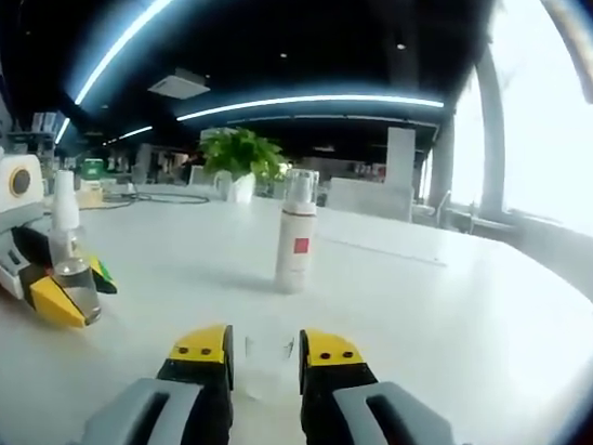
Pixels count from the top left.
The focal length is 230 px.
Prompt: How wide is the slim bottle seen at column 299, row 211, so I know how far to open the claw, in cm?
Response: about 3.1 cm

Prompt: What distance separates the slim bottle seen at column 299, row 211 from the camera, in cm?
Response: about 21.1 cm

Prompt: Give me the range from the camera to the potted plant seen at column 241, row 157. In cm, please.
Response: about 84.0 cm

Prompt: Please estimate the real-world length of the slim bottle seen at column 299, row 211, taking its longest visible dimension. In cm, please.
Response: about 12.4 cm

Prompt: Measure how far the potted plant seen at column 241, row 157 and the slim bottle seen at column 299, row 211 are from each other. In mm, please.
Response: about 682 mm

